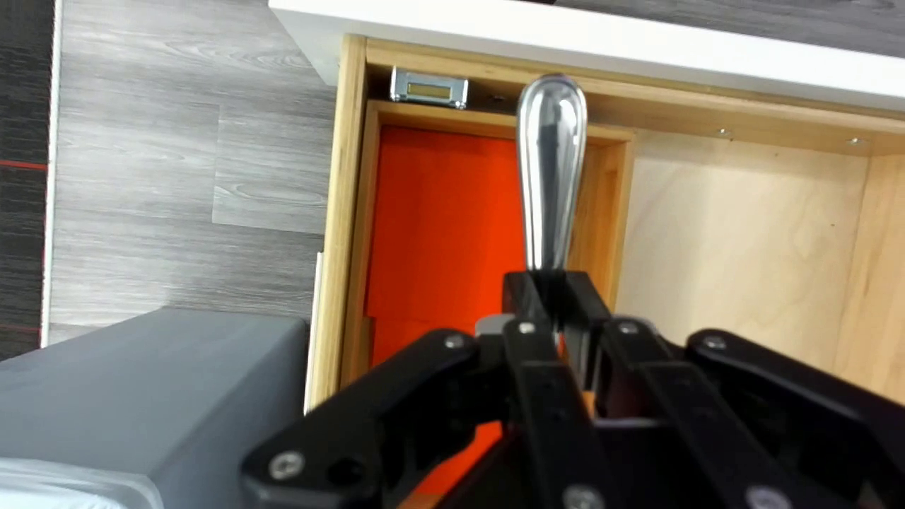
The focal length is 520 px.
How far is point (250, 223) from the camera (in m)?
1.032
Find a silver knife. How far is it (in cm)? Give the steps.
Location: (551, 169)
Opposite edges: (552, 75), (552, 271)
Apparent span = 271 - 75 = 196 px
Physical span ≈ 6.0 cm
Depth = focal length * physical span / apparent span = 520 * 6.0 / 196 = 15.9 cm
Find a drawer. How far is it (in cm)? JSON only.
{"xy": [749, 225], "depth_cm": 37.2}
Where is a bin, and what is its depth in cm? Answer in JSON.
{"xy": [71, 488], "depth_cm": 36.2}
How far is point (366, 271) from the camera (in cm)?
33.5
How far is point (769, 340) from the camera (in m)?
0.382
